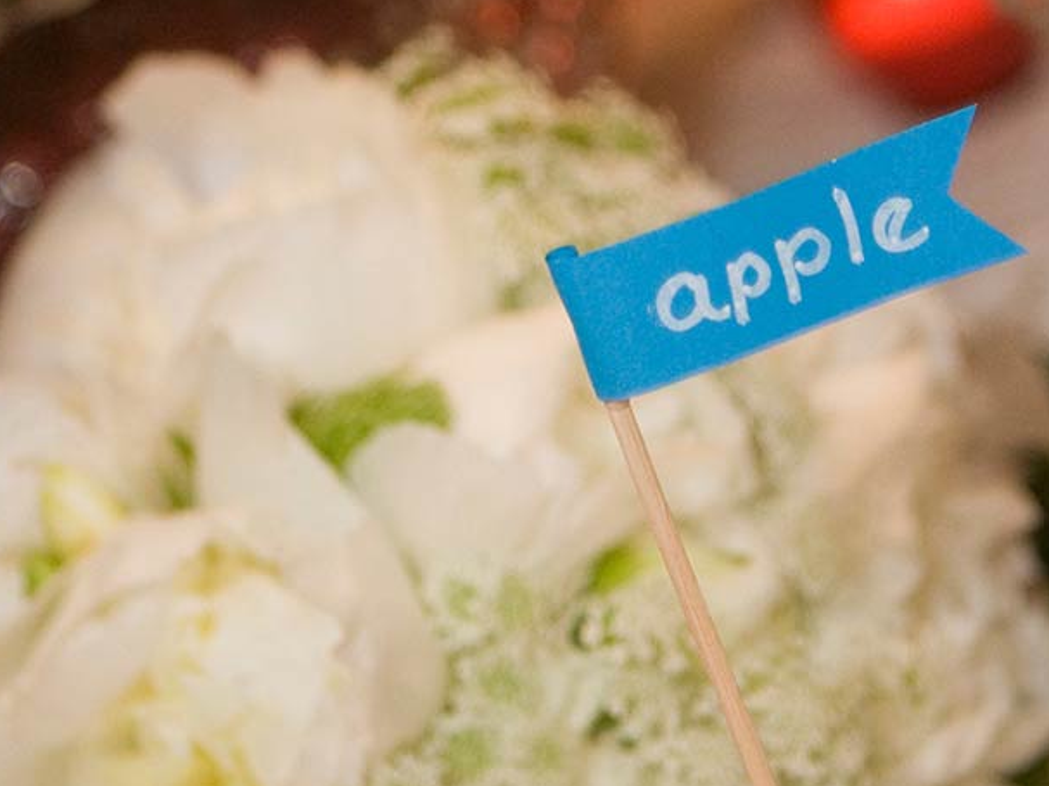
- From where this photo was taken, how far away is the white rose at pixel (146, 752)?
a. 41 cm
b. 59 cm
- b
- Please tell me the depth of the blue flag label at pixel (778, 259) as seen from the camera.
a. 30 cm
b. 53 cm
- b
